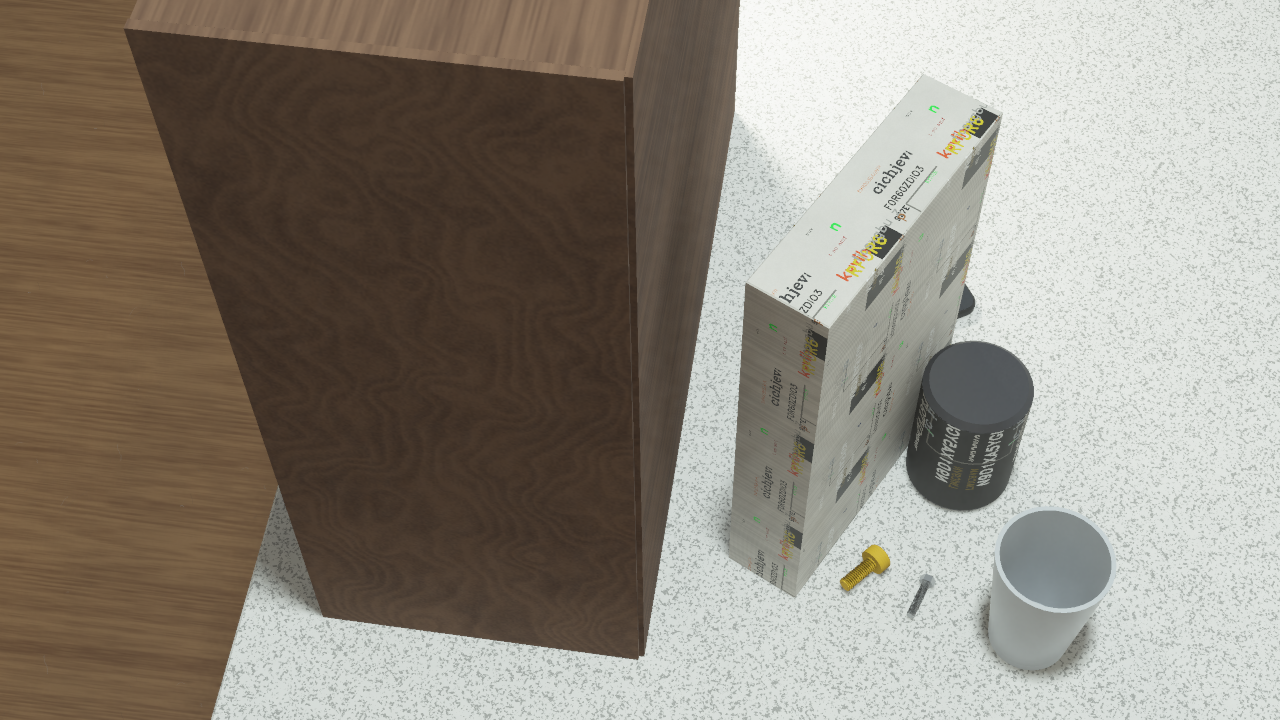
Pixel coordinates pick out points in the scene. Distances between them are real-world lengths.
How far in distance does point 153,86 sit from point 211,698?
1.225 m

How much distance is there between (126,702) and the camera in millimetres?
1919

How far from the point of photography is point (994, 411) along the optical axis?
3.959 ft

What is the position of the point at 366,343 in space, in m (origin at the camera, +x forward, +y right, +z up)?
(0.962, -0.143, 0.009)

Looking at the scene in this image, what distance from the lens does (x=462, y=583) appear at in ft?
3.854

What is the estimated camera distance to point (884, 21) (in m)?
1.562

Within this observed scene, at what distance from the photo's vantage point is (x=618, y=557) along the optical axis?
111.4 centimetres

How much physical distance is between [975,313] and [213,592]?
98.0 centimetres

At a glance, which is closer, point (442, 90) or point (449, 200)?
point (442, 90)

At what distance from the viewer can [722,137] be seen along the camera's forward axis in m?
1.391

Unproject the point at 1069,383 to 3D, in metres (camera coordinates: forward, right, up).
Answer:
(1.351, 0.316, -0.017)

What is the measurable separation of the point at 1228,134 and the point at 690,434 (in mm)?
524

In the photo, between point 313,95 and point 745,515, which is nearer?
point 313,95

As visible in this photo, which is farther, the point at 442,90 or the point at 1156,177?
the point at 1156,177

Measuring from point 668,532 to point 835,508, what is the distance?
128mm

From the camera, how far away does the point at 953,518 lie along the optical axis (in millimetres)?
1287

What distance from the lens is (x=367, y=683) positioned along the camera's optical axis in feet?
4.006
